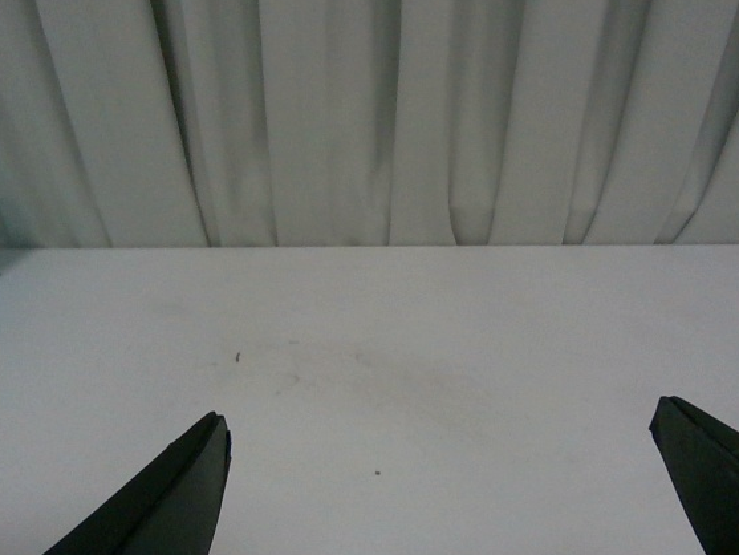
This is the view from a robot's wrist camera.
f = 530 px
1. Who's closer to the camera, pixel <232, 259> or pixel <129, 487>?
Pixel <129, 487> is closer to the camera.
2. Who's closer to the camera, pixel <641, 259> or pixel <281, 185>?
Pixel <281, 185> is closer to the camera.
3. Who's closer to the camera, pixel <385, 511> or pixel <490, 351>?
Pixel <385, 511> is closer to the camera.
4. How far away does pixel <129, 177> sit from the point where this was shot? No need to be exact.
About 617 mm from the camera.
